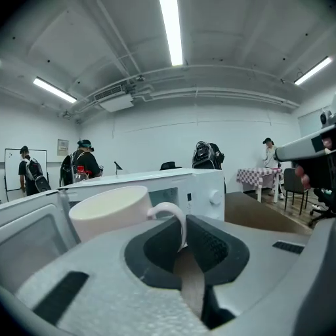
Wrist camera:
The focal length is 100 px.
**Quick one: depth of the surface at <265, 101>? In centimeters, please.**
Approx. 177.7 cm

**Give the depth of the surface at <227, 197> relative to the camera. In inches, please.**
Approx. 25.6 in

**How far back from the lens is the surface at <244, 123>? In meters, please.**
Approx. 2.246 m

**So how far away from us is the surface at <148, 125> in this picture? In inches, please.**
Approx. 107.8 in

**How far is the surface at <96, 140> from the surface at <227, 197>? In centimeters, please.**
Approx. 393.4 cm

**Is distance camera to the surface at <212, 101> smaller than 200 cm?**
No

